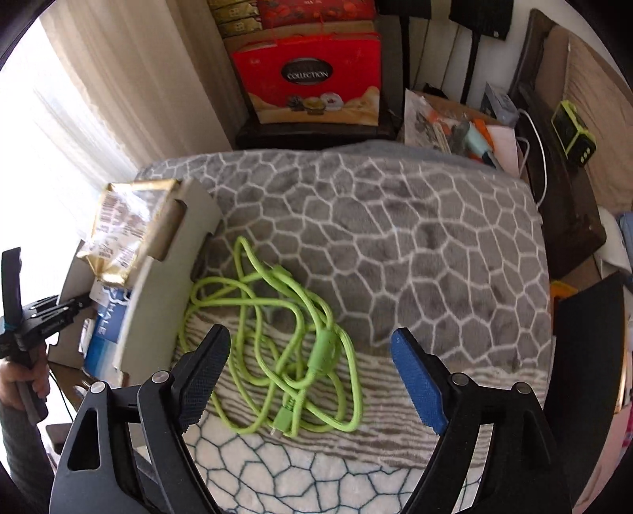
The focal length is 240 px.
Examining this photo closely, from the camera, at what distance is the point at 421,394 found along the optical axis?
74 millimetres

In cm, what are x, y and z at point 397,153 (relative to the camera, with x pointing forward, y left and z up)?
(28.0, -11.3, 14.1)

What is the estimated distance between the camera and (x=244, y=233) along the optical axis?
23.0 cm

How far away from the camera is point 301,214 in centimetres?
22.8

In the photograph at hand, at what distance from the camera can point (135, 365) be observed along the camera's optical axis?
14.3 centimetres

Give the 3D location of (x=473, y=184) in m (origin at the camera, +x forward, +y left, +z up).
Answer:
(0.218, -0.181, 0.087)

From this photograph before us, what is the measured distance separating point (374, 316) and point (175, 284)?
16.9 centimetres

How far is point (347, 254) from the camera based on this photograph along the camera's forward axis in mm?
206

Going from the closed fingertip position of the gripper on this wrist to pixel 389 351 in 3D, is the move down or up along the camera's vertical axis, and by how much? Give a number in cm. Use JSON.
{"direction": "down", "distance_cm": 3.1}

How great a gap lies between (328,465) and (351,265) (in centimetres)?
16.6

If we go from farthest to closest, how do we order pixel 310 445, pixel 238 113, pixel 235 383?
pixel 238 113 > pixel 235 383 > pixel 310 445

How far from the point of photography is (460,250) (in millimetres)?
192

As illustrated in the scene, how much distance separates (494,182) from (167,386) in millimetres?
335

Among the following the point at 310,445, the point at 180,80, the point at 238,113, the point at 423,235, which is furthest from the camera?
the point at 238,113

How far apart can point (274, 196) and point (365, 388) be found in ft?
0.644

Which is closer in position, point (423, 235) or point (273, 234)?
point (423, 235)

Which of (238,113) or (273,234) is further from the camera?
(238,113)

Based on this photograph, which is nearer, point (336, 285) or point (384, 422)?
point (384, 422)

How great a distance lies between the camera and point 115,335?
173 millimetres

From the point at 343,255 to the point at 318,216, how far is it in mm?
46

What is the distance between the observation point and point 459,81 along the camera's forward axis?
581mm

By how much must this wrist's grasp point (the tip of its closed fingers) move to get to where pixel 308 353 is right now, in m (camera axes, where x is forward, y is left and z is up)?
(0.047, 0.003, -0.033)

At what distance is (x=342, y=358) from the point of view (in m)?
0.171

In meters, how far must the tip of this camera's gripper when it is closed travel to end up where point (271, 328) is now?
0.070

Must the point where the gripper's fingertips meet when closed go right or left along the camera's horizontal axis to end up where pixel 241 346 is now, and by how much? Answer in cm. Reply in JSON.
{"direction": "left", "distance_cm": 5.8}

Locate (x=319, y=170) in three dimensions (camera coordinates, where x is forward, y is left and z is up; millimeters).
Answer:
(247, -9, 98)

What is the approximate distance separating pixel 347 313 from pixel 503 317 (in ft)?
0.468
